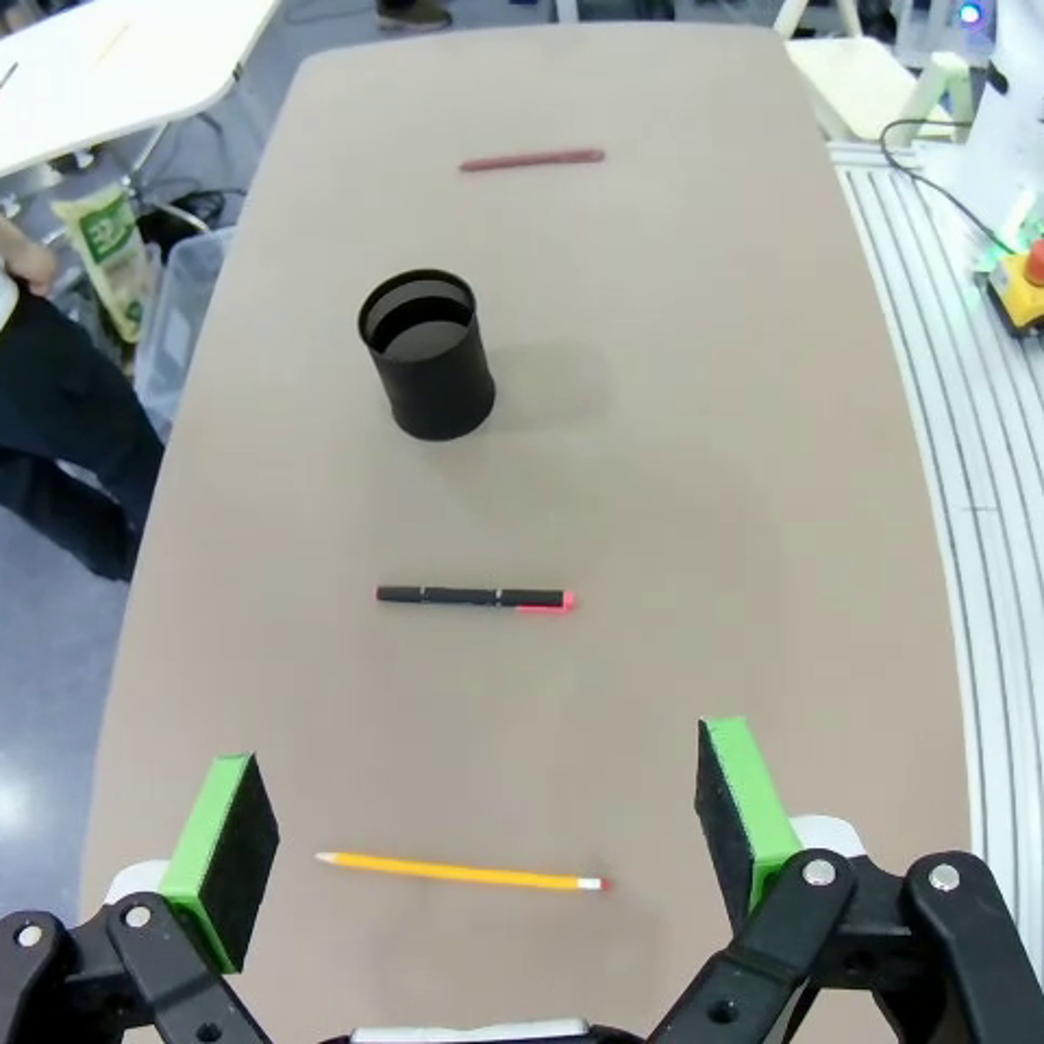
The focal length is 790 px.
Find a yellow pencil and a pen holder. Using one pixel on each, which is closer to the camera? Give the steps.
Yellow pencil: at (407, 868), depth ≈ 45.8 cm
Pen holder: at (416, 320), depth ≈ 56.7 cm
Comparison: 45.8 < 56.7
Closer: yellow pencil
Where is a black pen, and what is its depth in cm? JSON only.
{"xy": [518, 599], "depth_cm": 52.1}
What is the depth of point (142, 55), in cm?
98.7
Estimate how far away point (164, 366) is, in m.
1.765
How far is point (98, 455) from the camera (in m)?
1.236
